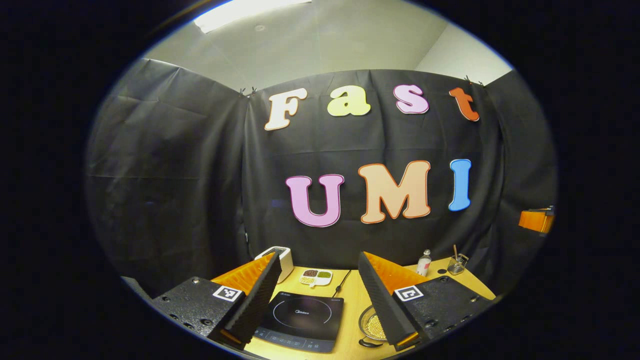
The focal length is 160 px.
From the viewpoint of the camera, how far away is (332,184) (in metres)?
0.751

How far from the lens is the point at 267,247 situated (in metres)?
0.877

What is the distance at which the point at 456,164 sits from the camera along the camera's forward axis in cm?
57.8

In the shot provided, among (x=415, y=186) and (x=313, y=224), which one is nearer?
(x=415, y=186)

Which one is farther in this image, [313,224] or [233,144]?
[233,144]

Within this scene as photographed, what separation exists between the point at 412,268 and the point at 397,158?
0.673 m

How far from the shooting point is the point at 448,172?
0.600 meters

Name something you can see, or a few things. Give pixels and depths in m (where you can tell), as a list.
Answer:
- black cable (339, 287)
- little bottle (424, 262): 0.502 m
- pot (372, 327)
- stick (455, 250)
- white appliance (284, 259): 0.715 m
- black induction cooktop (303, 320)

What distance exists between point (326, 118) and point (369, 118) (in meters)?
0.221

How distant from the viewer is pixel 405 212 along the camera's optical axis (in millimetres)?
665

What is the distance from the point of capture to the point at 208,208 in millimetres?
698

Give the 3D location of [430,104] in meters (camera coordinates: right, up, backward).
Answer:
(0.587, 0.466, -0.601)

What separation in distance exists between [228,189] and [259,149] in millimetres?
340

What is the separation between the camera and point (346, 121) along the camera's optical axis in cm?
74.3

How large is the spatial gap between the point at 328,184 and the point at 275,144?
1.339 ft

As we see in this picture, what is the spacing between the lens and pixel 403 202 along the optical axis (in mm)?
666

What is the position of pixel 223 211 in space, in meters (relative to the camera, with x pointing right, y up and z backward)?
(-0.562, -0.195, -0.794)
